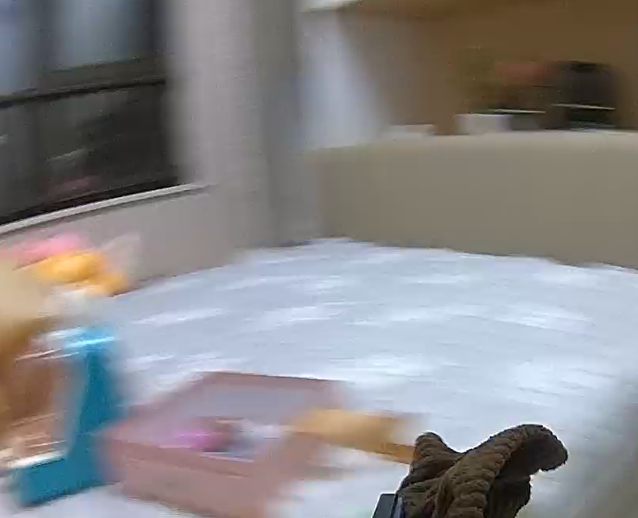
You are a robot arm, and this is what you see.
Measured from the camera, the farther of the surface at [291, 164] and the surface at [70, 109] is the surface at [291, 164].
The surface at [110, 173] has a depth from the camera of 8 feet.
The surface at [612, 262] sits 4 feet from the camera.
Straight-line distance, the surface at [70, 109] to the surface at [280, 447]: 8 feet.
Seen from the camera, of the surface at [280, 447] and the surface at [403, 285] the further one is the surface at [403, 285].
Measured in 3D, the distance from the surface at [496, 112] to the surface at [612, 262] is 2 feet.
